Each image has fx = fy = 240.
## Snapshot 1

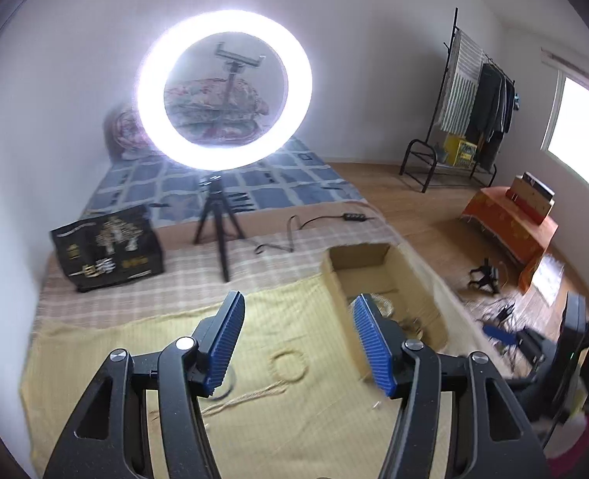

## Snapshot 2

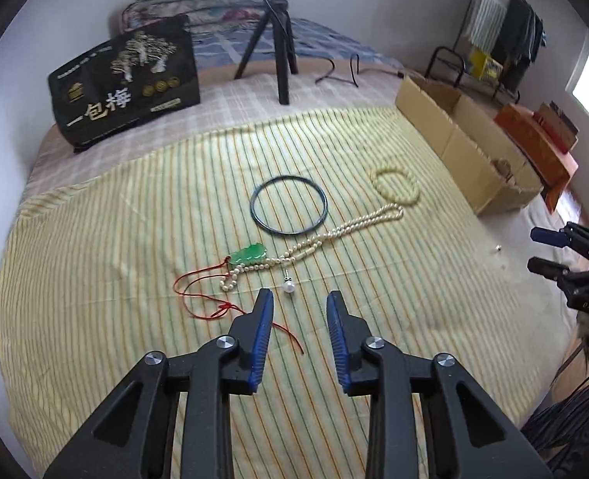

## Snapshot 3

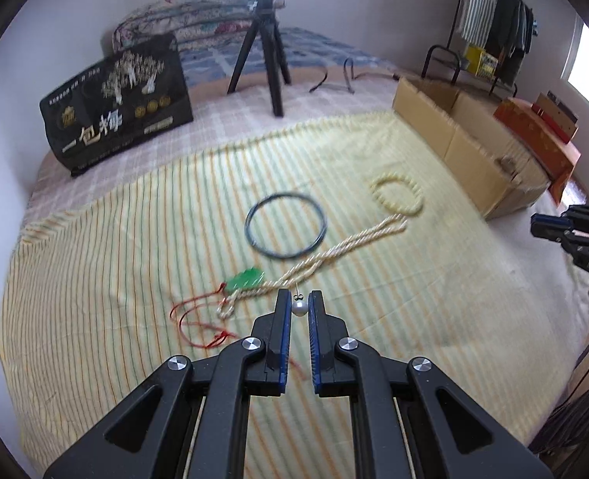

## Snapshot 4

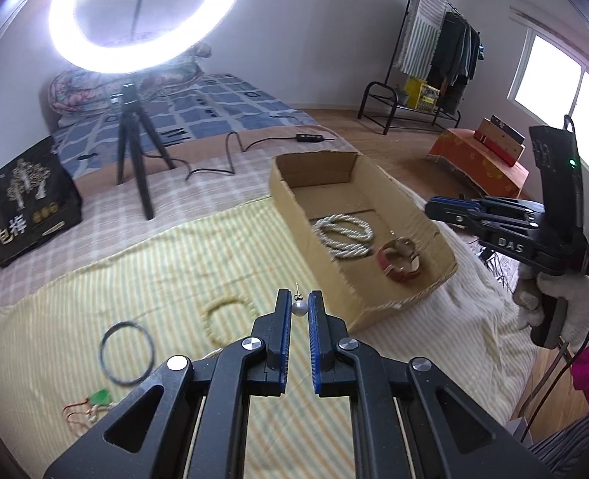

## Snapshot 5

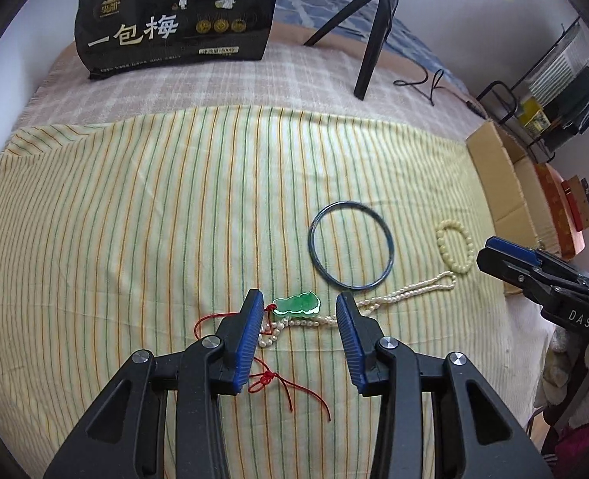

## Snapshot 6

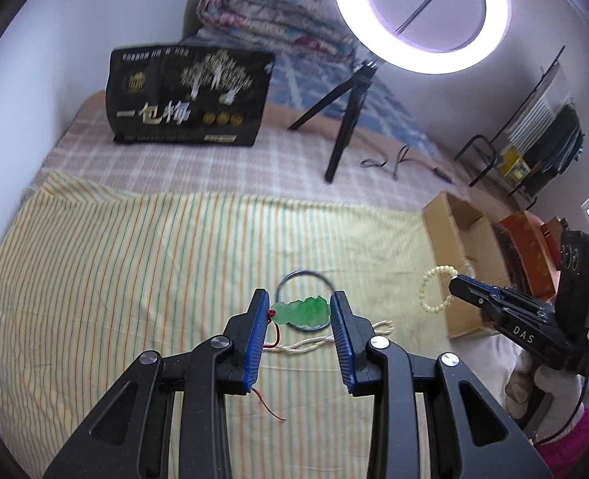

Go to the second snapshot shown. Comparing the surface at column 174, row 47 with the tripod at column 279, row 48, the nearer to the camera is the surface at column 174, row 47.
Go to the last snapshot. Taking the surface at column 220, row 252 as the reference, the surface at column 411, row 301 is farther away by 50 millimetres.
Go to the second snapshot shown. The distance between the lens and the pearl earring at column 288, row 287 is 175 millimetres.
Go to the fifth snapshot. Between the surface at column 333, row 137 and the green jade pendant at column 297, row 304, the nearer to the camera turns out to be the green jade pendant at column 297, row 304.
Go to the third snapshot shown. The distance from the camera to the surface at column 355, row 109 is 337 millimetres.
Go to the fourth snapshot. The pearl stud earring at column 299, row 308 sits 117 millimetres from the camera.
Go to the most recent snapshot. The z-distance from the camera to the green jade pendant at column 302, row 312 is 118 millimetres.
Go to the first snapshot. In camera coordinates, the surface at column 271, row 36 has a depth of 238 millimetres.
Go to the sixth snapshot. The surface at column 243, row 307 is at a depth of 224 millimetres.
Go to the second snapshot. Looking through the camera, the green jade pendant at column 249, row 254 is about 186 millimetres away.
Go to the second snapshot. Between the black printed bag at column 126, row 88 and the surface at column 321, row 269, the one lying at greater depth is the black printed bag at column 126, row 88.
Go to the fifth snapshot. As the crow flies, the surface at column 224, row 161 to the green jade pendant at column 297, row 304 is 114 millimetres.
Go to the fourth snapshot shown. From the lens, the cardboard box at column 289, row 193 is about 279 millimetres away.
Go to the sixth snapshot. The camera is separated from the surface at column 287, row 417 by 180 millimetres.
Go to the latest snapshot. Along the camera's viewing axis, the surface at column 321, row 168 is 382 millimetres out.
